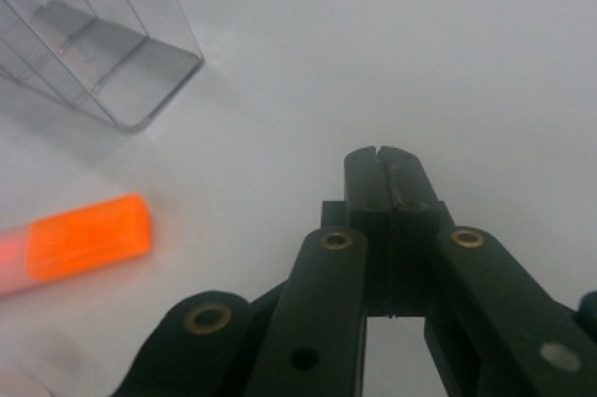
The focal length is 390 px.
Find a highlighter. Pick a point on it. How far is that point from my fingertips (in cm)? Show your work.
Where the fingertips would meet: pixel (381, 205), depth ≈ 11.2 cm
Highlighter: pixel (79, 241), depth ≈ 14.3 cm
Ahead = object depth − fingertip depth = 14.3 − 11.2 = 3.1 cm
Right of the fingertips ≈ -10.9 cm
Down from the fingertips ≈ 1.5 cm
Total distance = √(ahead² + right² + down²) = √(3.1² + (-10.9)² + 1.5²) = 11.4 cm
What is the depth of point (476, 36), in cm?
21.3
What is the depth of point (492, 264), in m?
0.067
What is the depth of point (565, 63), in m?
0.200
